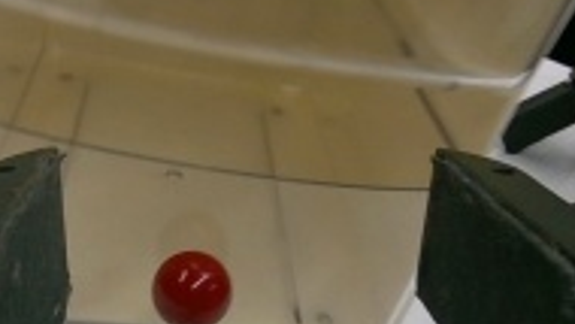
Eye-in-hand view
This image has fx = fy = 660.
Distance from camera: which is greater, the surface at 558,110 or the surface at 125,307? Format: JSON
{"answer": "surface at 558,110"}

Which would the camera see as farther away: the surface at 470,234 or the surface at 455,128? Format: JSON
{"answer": "surface at 455,128"}

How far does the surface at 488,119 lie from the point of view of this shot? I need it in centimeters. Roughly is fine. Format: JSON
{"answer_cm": 16}

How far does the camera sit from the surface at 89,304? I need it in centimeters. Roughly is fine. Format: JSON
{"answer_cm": 17}

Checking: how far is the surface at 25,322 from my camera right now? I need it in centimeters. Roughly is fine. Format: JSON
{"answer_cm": 8}

